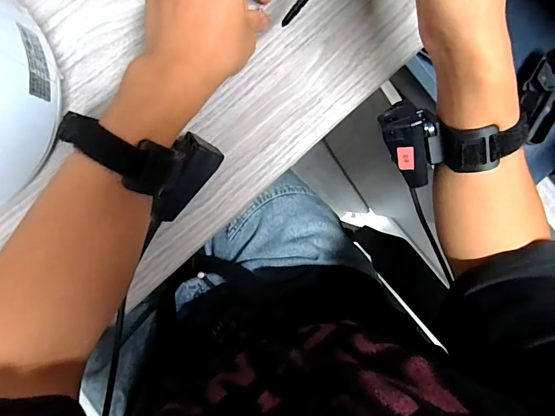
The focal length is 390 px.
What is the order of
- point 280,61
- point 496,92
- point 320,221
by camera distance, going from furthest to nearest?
point 320,221 > point 280,61 > point 496,92

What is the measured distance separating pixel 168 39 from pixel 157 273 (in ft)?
0.627

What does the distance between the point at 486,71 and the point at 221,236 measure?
42.6cm

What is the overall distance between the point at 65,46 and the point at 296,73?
7.66 inches

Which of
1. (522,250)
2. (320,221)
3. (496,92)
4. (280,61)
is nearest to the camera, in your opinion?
(496,92)

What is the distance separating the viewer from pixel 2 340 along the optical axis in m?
0.244

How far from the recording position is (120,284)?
0.295 meters

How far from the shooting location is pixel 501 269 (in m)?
0.293

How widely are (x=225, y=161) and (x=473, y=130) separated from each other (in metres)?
0.200

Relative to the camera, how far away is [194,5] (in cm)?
26.0

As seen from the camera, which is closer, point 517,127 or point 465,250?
point 517,127

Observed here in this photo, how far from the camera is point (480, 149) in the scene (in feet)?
0.884

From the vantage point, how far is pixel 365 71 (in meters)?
0.348

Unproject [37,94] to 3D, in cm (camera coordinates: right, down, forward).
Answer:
(-16.5, -7.9, 28.7)

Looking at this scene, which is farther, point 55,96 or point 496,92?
point 55,96

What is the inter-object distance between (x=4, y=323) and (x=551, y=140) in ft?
1.798

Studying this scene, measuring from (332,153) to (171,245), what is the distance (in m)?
0.805

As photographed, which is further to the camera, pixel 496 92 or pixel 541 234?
pixel 541 234

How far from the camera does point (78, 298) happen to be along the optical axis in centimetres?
25.6

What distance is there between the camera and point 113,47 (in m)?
0.348

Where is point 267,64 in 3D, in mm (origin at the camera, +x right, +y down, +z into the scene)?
(-8, -126, 348)

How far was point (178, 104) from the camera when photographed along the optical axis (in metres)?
0.263

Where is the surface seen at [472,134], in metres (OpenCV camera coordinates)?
(0.136, -0.052, 0.266)
